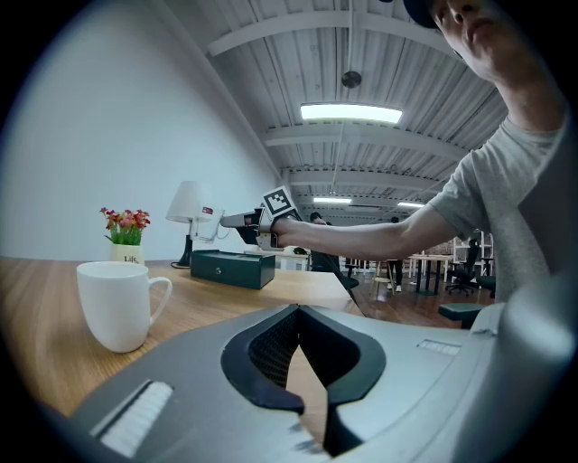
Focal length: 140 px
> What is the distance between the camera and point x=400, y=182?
253.6 centimeters.
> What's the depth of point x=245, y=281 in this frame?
34.6 centimeters.
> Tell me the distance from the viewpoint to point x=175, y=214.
42.5 centimeters.
